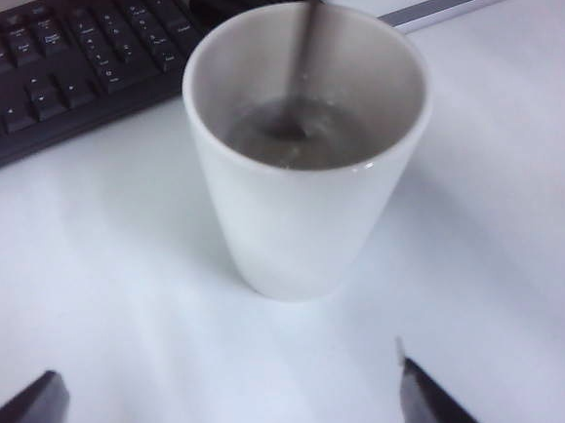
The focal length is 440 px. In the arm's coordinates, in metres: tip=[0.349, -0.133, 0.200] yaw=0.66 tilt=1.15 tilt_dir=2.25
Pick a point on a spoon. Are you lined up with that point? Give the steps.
Spoon: at (305, 59)
Going straight down, the gripper lands: below the image
Error right in the image ≈ 0.020 m
Error up in the image ≈ 0.122 m
Image right, in the arm's axes = (cos(yaw), sin(yaw)) = (cos(0.66), sin(0.66)) = (0.790, 0.613)
Image up, in the arm's axes = (-sin(yaw), cos(yaw)) = (-0.613, 0.790)
Move = error right × image right + error up × image up = 0.020 × (0.790, 0.613) + 0.122 × (-0.613, 0.790) = (-0.059, 0.109) m
Target = tip + move = (0.349, -0.133) + (-0.059, 0.109) = (0.290, -0.024) m
Length of the move = √((-0.059)² + 0.109²) = 0.124 m
Lined up (within 0.02 m)? 0.124 ≥ 0.02, so no
